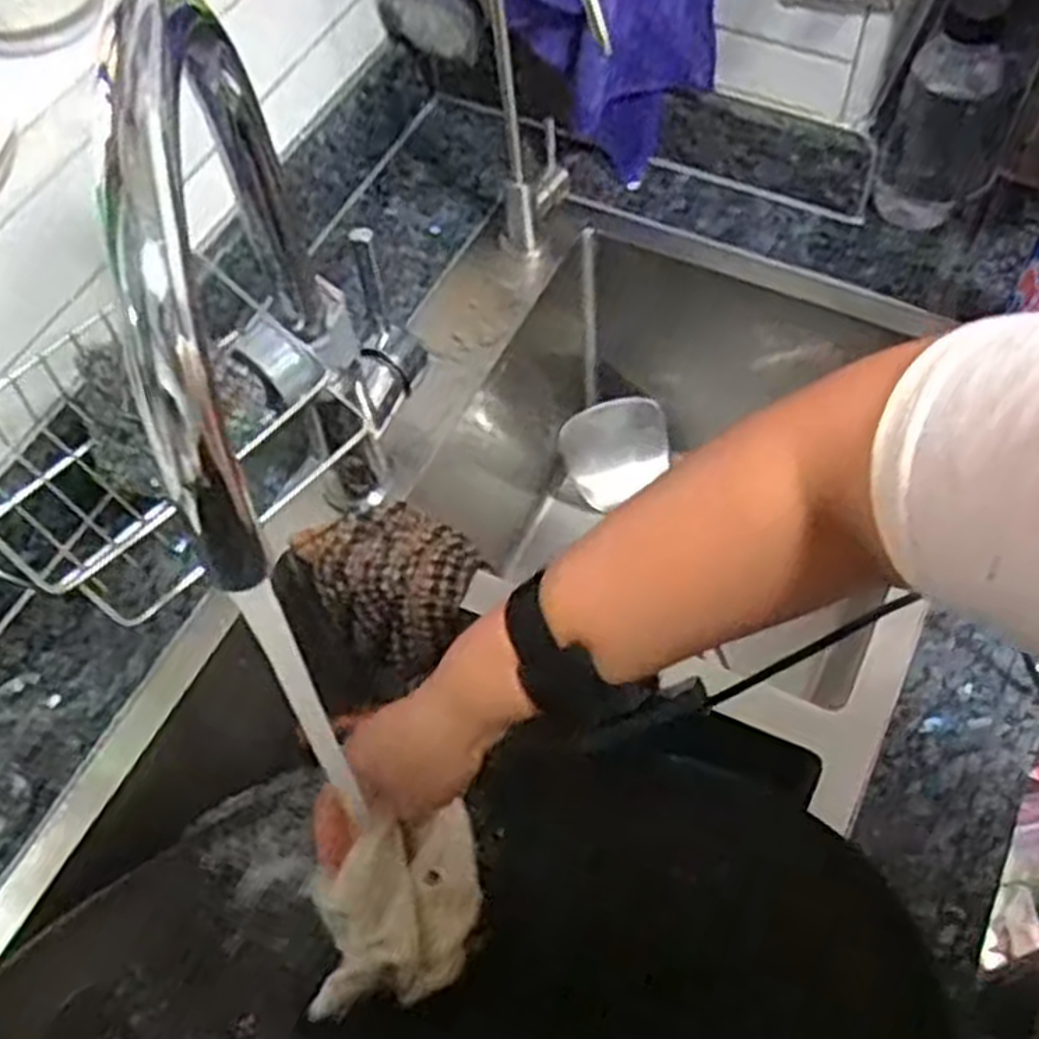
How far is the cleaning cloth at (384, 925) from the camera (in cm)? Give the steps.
Endpoints: (462, 801), (313, 1021)
Actual size ≈ 14.4 cm
Size in pixels = √((462 - 313)² + (1021 - 801)²) = 266 px
Focal length ≈ 1020 px
Distance = focal length · actual size / size in pixels = 1020 · 14.4 / 266 = 55.2 cm
